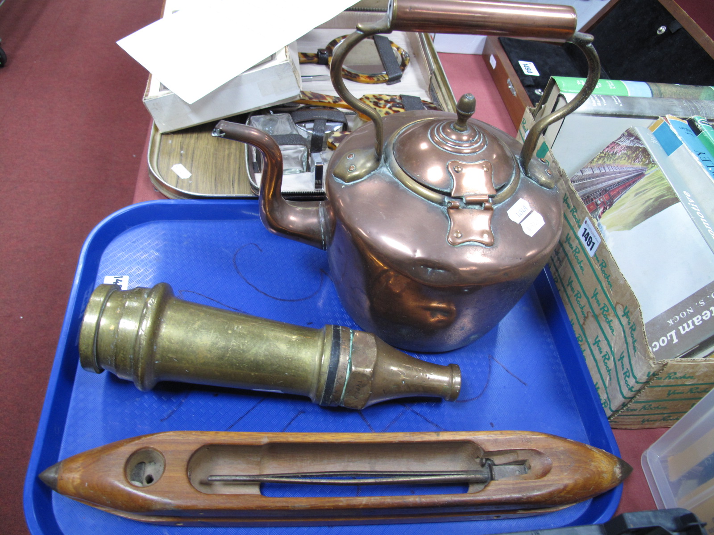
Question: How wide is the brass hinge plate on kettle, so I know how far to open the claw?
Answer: Roughly 32 millimetres.

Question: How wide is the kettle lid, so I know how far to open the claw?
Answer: Roughly 92 millimetres.

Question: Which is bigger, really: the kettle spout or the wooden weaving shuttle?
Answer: The wooden weaving shuttle.

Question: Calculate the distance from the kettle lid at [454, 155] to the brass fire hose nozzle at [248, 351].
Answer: Roughly 216 millimetres.

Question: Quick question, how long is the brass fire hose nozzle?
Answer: Roughly 300 millimetres.

